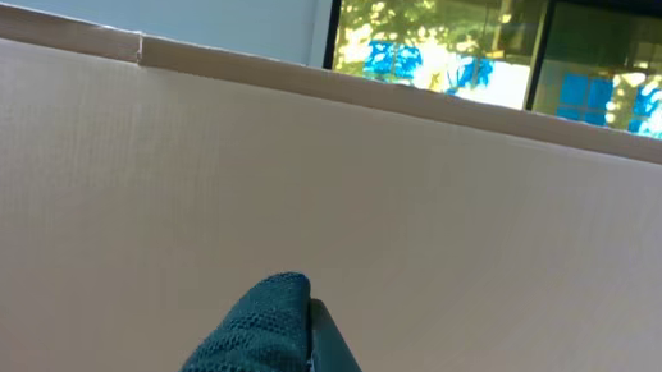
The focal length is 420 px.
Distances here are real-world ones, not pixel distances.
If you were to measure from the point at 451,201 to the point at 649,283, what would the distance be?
320 mm

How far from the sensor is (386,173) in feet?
1.65

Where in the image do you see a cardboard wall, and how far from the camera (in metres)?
[274,160], 0.477 metres

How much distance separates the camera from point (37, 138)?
0.43m

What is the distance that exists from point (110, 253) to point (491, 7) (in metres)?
2.44

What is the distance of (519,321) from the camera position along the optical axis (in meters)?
0.58

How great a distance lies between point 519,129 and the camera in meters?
0.52

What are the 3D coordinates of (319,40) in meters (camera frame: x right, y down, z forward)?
(-0.061, -0.739, 2.077)

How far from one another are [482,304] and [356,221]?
21.0 centimetres

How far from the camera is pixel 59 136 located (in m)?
0.43

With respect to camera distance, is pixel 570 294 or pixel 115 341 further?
pixel 570 294

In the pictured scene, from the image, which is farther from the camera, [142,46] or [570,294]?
[570,294]

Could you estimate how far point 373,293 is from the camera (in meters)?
0.54

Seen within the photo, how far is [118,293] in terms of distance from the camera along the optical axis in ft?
1.57

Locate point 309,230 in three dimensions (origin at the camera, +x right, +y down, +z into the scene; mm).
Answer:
(-27, 54, 502)

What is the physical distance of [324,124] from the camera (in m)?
0.48

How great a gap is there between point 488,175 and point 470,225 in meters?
0.07

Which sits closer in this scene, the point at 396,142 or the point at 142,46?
the point at 142,46
